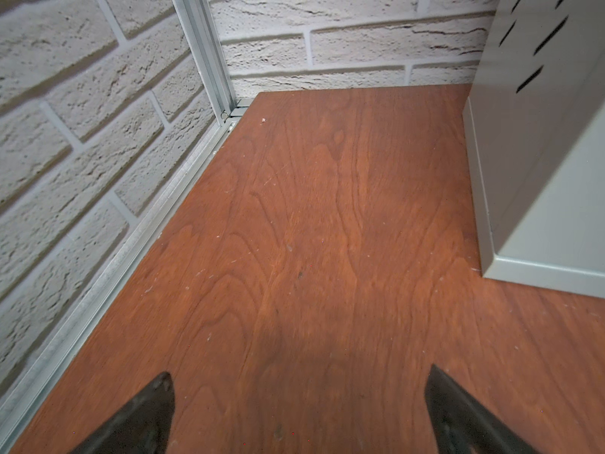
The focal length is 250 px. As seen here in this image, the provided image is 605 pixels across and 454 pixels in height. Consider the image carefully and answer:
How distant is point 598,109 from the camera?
0.311ft

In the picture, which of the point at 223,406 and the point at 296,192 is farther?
the point at 296,192

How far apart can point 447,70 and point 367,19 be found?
127 mm

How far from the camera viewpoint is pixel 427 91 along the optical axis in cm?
34.7

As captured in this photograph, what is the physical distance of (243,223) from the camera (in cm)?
24.1

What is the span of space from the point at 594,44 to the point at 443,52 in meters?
0.300

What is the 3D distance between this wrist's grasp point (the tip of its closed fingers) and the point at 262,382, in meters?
0.072

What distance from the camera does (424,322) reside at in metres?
0.160

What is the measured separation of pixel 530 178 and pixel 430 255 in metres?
0.075

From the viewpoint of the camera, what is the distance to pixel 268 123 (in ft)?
1.161

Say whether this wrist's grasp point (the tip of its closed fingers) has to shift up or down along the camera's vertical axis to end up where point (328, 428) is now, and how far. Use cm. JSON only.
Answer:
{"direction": "down", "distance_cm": 4.6}

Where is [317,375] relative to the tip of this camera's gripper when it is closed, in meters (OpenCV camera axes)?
(0.010, 0.029, 0.057)

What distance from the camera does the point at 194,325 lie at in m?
0.182

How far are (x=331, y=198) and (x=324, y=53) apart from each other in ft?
0.830

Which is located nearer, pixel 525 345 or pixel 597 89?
pixel 597 89

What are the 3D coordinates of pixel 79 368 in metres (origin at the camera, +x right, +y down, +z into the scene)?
(-0.156, 0.092, 0.173)

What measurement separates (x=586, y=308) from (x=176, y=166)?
44.0 cm

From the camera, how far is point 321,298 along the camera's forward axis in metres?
0.181

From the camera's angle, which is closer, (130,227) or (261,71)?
(130,227)

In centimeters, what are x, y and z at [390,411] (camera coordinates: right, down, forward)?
(4.7, 9.3, 13.3)

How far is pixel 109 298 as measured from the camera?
0.255 m

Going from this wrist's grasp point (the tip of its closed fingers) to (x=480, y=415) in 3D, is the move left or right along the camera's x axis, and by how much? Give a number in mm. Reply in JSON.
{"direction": "right", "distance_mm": 50}

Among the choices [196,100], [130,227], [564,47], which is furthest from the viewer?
[196,100]

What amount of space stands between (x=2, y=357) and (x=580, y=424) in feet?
1.269

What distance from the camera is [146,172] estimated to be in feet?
1.065

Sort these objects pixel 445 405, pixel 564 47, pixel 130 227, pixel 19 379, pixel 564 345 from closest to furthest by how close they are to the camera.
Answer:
pixel 445 405, pixel 564 47, pixel 564 345, pixel 19 379, pixel 130 227

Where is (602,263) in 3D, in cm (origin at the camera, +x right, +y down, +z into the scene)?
(16.4, 1.9, 14.0)
